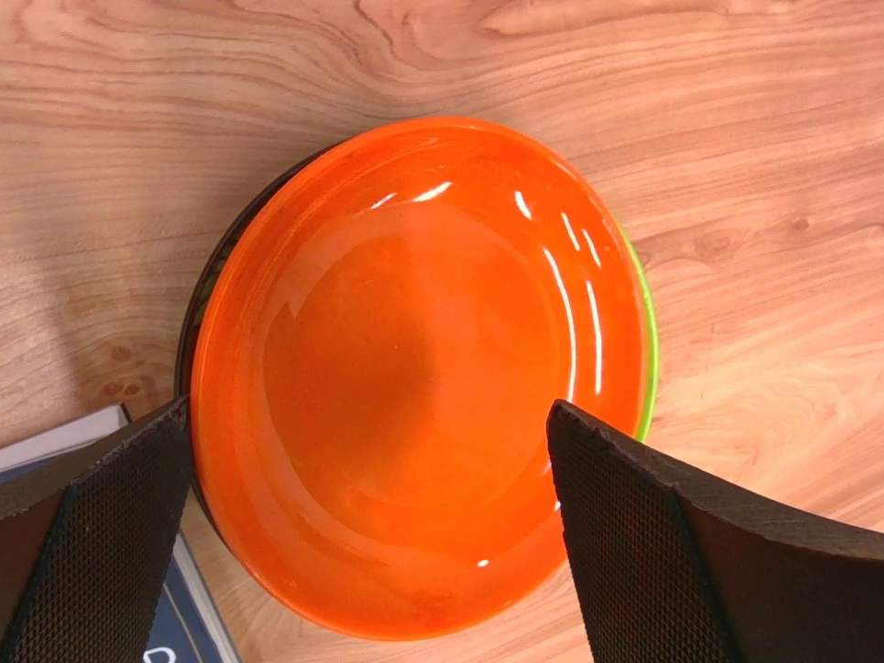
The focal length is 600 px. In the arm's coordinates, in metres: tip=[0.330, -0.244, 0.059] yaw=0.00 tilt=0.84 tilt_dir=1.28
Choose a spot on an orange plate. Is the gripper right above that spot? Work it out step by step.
Orange plate: at (412, 374)
Going straight down, the gripper lands at: (339, 391)
Offset right in the picture ~ 0.024 m
Offset up in the picture ~ 0.004 m
Picture right, in the arm's axes = (cos(yaw), sin(yaw)) = (cos(0.00), sin(0.00)) = (1.000, 0.000)
Picture up, in the arm's axes = (-sin(yaw), cos(yaw)) = (0.000, 1.000)
Move = offset right * picture right + offset up * picture up = 0.024 * (1.000, 0.000) + 0.004 * (0.000, 1.000) = (0.024, 0.004) m
New position = tip + move = (0.330, -0.244) + (0.024, 0.004) = (0.354, -0.240) m
Distance to move = sqrt(0.024**2 + 0.004**2) = 0.024 m
Lined up (within 0.02 m)? 0.024 >= 0.02, so no
